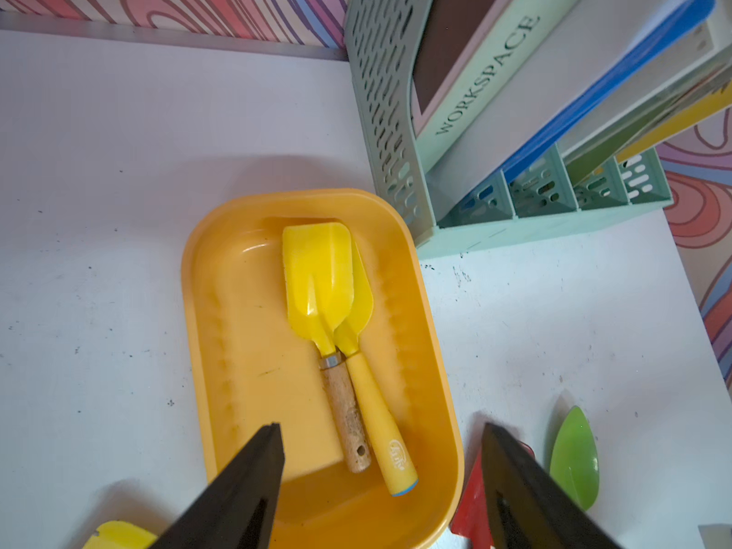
Prompt: Project the fingertip-to-storage box @ (252, 361) vector onto the approach axis: how long is it?
(a) 126 mm
(b) 212 mm
Response: a

Prompt: can u tell if the storage box @ (252, 361) is left or right of gripper
(a) left
(b) right
Response: a

